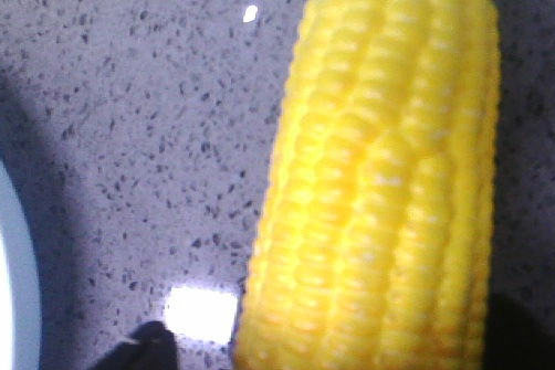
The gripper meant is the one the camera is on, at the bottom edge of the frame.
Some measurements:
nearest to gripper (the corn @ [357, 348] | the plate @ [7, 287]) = the corn
